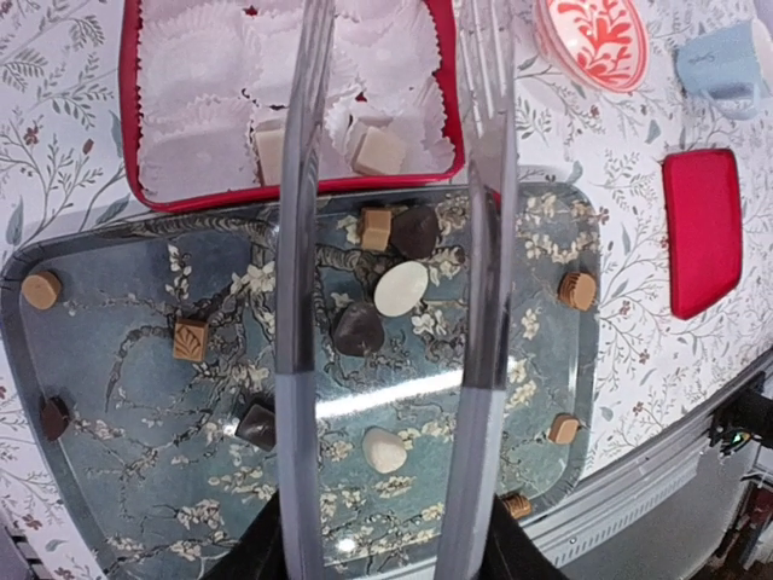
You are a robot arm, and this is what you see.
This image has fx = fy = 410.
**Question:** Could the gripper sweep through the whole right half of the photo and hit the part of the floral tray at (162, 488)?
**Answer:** no

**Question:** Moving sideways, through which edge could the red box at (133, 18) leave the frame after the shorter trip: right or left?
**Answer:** left

